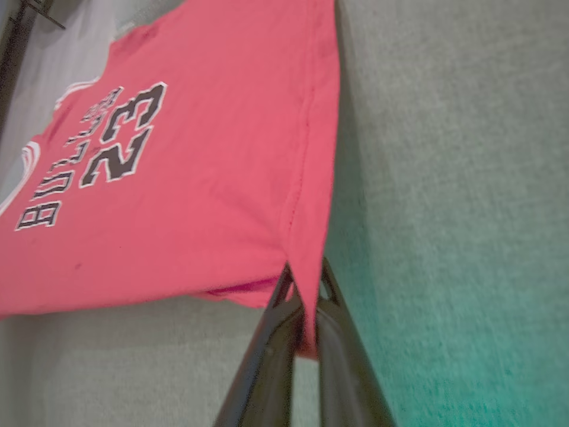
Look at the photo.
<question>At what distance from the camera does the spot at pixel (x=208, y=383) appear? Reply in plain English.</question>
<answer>The z-distance from the camera to the spot at pixel (x=208, y=383) is 15.0 cm.</answer>
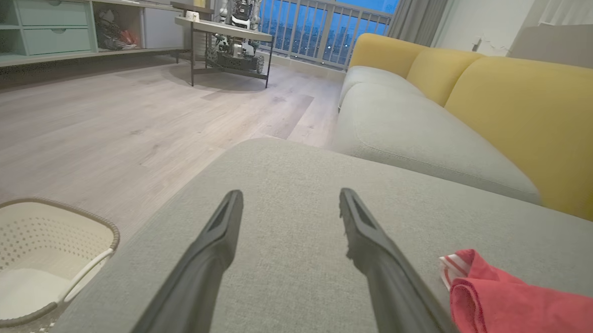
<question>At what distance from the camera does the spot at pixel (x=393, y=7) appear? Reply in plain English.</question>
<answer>The z-distance from the camera to the spot at pixel (x=393, y=7) is 304.7 cm.</answer>
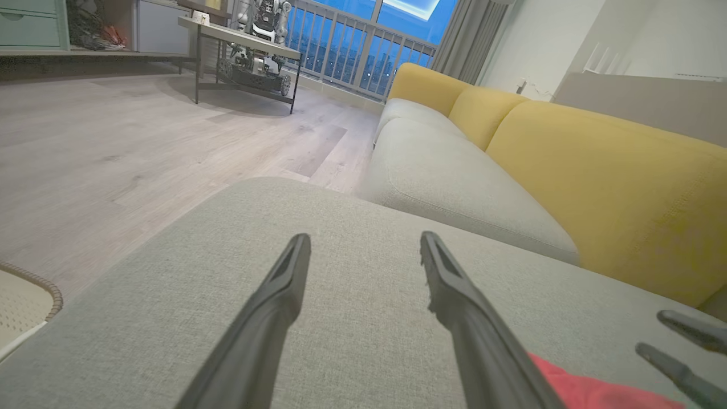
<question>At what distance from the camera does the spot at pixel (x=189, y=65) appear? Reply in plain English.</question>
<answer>The z-distance from the camera to the spot at pixel (x=189, y=65) is 233.3 cm.</answer>
